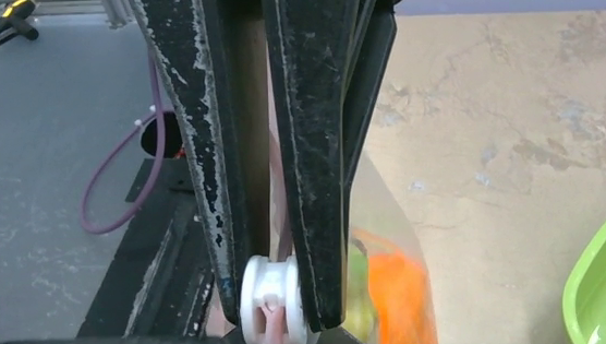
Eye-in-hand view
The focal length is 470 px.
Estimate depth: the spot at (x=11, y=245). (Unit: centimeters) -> 51.0 centimeters
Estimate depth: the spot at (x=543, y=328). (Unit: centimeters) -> 39.2 centimeters
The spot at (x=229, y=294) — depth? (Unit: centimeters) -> 8.2 centimeters
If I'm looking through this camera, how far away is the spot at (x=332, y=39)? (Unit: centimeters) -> 6.8 centimeters
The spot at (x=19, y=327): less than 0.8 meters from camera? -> yes
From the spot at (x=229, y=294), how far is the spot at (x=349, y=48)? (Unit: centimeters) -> 4.5 centimeters
